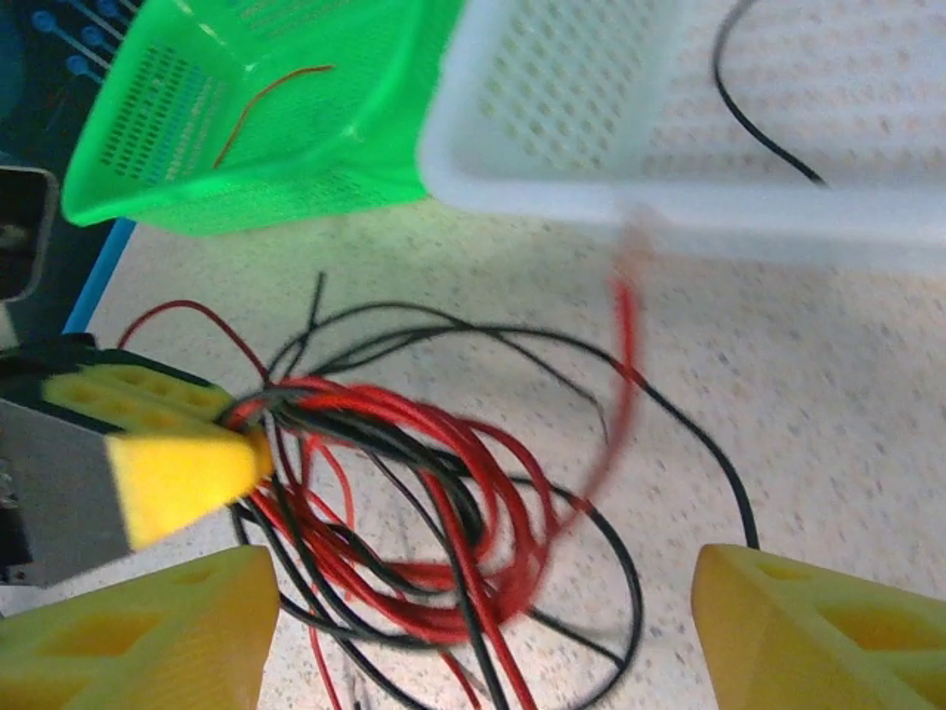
**Question:** Does the extended centerline of the gripper come within 1.3 inches of the white basket located at (580,111)? Return a boolean.
**Answer:** false

**Question:** Left or right: which way must the jaws travel to line up with the green basket located at (322,147)?
**Answer:** left

**Question:** gripper pushed 6.9 inches where it points... still short of the white basket located at (580,111)? Return a boolean.
**Answer:** true

